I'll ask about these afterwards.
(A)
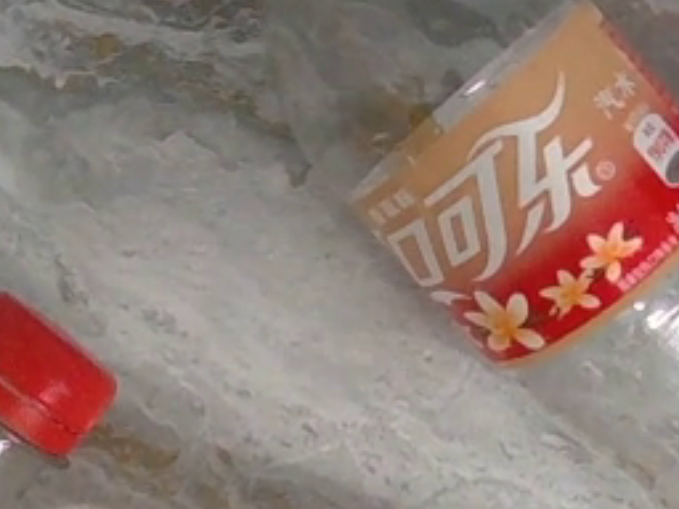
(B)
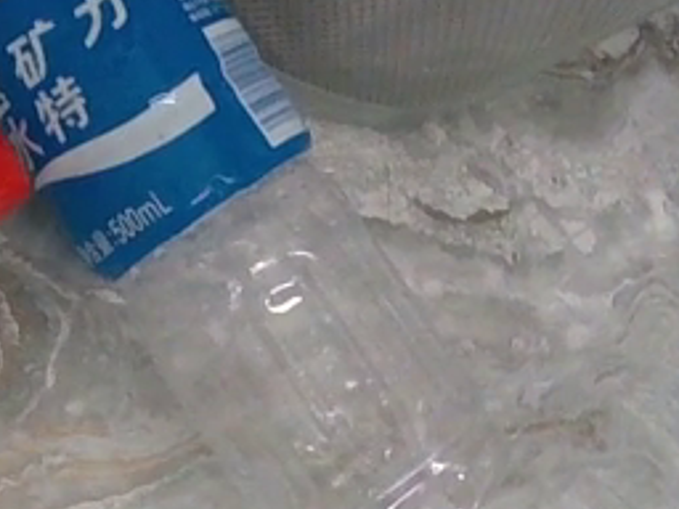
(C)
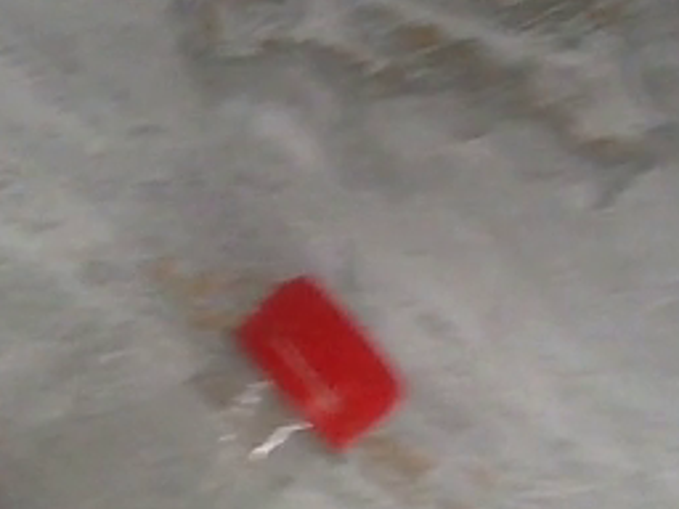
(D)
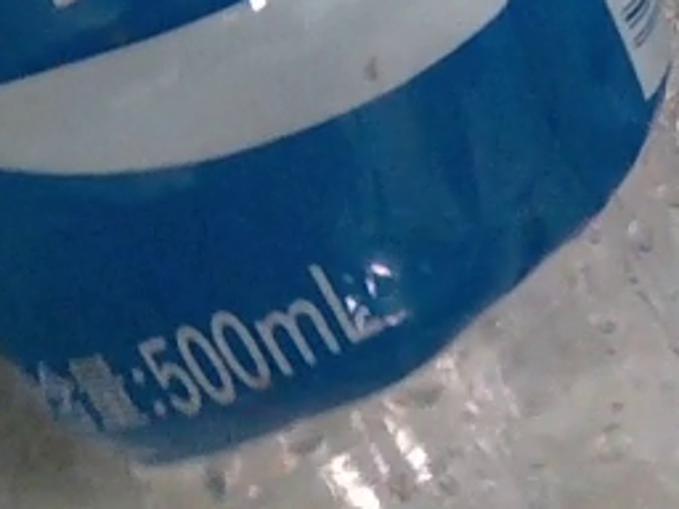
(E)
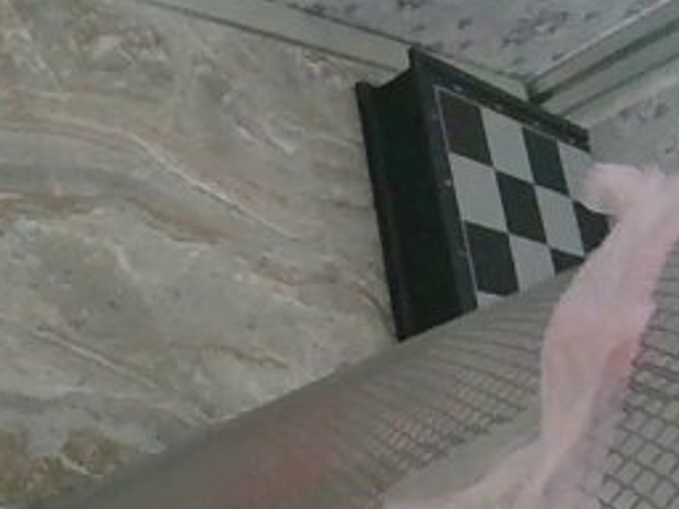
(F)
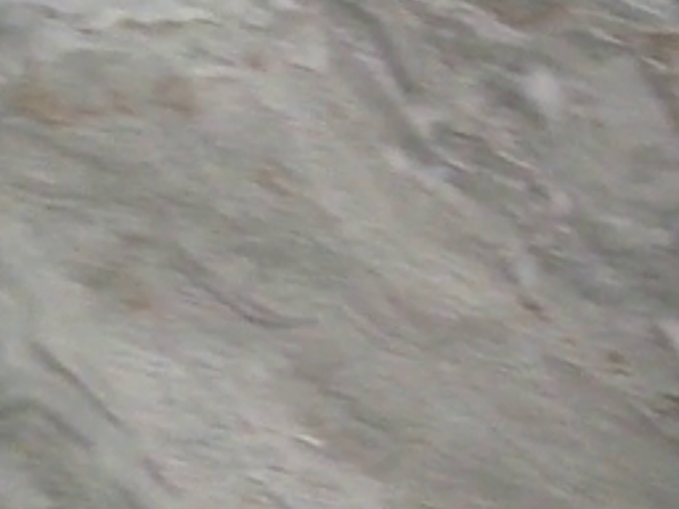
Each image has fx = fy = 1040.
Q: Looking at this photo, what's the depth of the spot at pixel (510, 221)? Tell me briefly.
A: Approximately 36.5cm.
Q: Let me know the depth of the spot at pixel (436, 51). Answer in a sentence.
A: It's roughly 38.7cm from the lens.
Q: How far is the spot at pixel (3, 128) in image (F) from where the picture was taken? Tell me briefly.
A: 32.2cm from the camera.
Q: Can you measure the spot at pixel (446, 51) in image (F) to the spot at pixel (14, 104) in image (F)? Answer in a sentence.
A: The distance is about 15.7cm.
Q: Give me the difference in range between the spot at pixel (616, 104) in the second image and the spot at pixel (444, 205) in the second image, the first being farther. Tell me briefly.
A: 6.2cm, approximately.
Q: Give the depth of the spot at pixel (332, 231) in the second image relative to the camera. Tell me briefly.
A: Estimated at 25.8cm.
